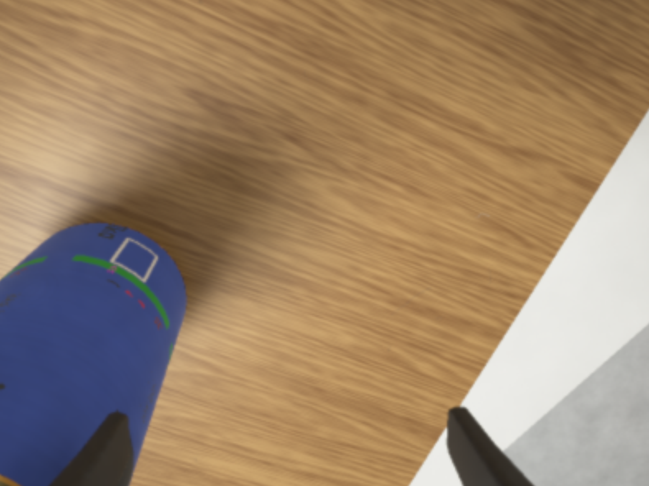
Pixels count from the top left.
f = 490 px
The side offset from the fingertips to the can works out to 5.8cm left.
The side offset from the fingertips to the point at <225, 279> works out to 2.7cm left.
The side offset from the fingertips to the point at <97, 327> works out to 5.3cm left.
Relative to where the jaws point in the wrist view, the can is 0.9cm up.
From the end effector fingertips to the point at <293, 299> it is 10.9cm.
